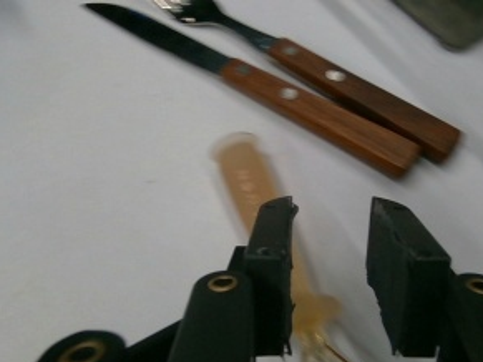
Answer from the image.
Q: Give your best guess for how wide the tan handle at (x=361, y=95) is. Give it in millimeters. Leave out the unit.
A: 14
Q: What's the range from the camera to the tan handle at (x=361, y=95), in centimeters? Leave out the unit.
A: 15.6
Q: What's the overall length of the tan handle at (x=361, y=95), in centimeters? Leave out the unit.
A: 9.4
